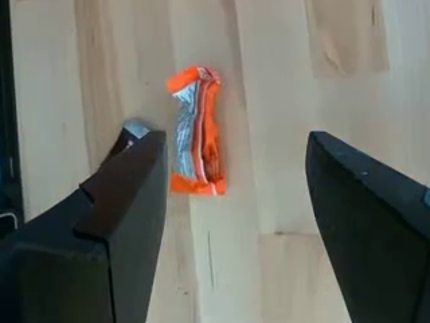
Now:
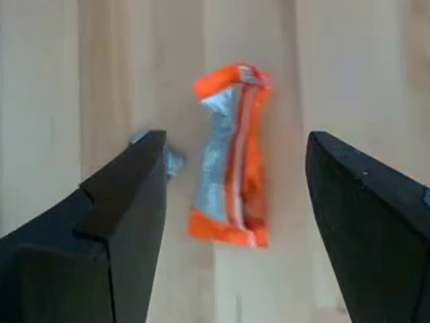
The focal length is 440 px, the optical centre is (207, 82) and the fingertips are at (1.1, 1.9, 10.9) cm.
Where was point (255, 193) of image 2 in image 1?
[213, 155]
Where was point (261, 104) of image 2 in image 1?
[213, 94]
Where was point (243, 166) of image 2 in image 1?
[204, 137]
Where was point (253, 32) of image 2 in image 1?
[207, 42]
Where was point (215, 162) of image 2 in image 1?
[185, 136]
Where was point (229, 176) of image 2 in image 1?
[194, 146]
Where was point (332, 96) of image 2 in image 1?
[264, 84]
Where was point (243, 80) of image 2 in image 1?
[201, 77]
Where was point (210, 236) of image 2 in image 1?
[185, 190]
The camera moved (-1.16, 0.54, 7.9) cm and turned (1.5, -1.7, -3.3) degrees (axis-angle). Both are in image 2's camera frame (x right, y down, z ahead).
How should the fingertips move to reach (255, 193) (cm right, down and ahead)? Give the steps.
In image 1: (213, 155)
Lens distortion: small
Corrected for the turn = (213, 155) rotated by (-1.5, 1.7, 3.3) degrees = (222, 168)
Disparity in x = 222 - 255 = -33 px
Pixels from centre = 222 - 207 = 15 px
Depth = (focal length × move right - pixels from centre × move ahead) / disparity = (440 × (-1.16) - 15 × 7.9) / (-33) = (-510.4 - 118.5) / (-33) = -628.9 / (-33) = 19.1 cm
Right of the camera = (x - centre x) × depth / focal length = (255 - 207) × 19.1 / 440 = 2.1 cm
Down from the camera = (y - centre y) × depth / focal length = (193 - 82) × 19.1 / 440 = 4.8 cm
Offset = (right, down, depth) - fingertips = (2.1, 4.8, 19.1) - (1.1, 1.9, 10.9) = (1.0, 2.9, 8.2) cm
Between the fingers? no
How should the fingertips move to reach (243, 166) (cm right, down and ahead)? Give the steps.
In image 1: (204, 137)
Lens distortion: small
Corrected for the turn = (204, 137) rotated by (-1.5, 1.7, 3.3) degrees = (214, 149)
Disparity in x = 214 - 243 = -29 px
Pixels from centre = 214 - 207 = 7 px
Depth = (focal length × move right - pixels from centre × move ahead) / disparity = (440 × (-1.16) - 7 × 7.9) / (-29) = (-510.4 - 55.3) / (-29) = -565.7 / (-29) = 19.5 cm
Right of the camera = (x - centre x) × depth / focal length = (243 - 207) × 19.5 / 440 = 1.6 cm
Down from the camera = (y - centre y) × depth / focal length = (166 - 82) × 19.5 / 440 = 3.7 cm
Offset = (right, down, depth) - fingertips = (1.6, 3.7, 19.5) - (1.1, 1.9, 10.9) = (0.5, 1.8, 8.6) cm
Between the fingers? no
